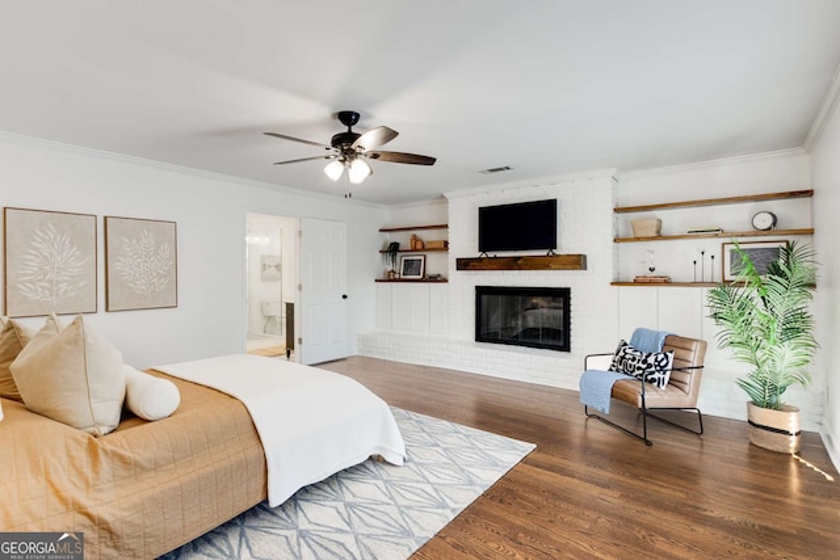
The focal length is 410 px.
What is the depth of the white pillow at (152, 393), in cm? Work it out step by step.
Edge pixels: (125, 394), (180, 394)
Physical size ≈ 27.0 cm
Size in pixels = 180 - 125 = 55 px
Depth = focal length * physical size / size in pixels = 410 * 27.0 / 55 = 201.3 cm
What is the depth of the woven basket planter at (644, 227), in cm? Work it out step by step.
Edge pixels: (631, 228), (661, 226)
Physical size ≈ 33.5 cm
Size in pixels = sqrt((661 - 631)^2 + (228 - 226)^2) = 30 px
Depth = focal length * physical size / size in pixels = 410 * 33.5 / 30 = 457.8 cm
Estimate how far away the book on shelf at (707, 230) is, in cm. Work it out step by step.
Edge pixels: (687, 230), (723, 230)
Physical size ≈ 37.3 cm
Size in pixels = 723 - 687 = 36 px
Depth = focal length * physical size / size in pixels = 410 * 37.3 / 36 = 424.8 cm
